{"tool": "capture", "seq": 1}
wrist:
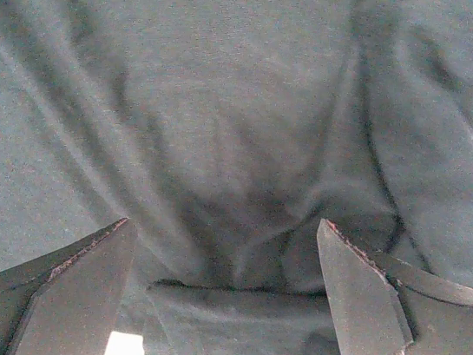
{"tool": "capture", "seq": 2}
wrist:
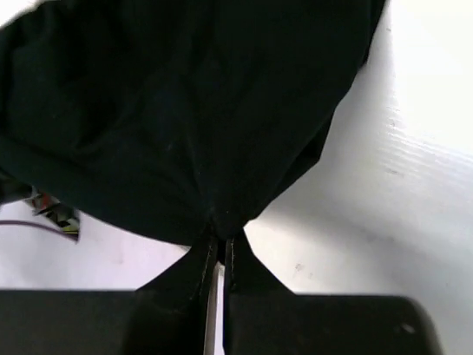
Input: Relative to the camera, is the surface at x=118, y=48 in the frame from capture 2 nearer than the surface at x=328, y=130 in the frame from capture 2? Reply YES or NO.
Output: NO
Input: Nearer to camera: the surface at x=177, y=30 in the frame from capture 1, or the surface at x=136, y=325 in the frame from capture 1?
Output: the surface at x=177, y=30 in the frame from capture 1
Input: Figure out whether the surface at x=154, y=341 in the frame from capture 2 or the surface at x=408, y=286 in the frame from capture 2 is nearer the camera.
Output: the surface at x=154, y=341 in the frame from capture 2
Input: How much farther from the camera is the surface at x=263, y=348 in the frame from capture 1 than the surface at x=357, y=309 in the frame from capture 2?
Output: 203 millimeters
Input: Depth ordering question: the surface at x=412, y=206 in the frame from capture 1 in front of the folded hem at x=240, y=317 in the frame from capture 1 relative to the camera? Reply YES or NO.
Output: YES
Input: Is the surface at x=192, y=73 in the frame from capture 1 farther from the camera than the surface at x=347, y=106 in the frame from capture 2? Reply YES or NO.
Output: NO
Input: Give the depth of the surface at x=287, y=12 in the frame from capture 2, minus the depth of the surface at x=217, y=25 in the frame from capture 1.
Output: 70 millimeters
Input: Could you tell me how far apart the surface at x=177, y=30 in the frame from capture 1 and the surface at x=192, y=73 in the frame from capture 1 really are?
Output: 23 millimeters
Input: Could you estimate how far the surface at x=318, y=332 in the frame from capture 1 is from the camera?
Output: 223 millimeters
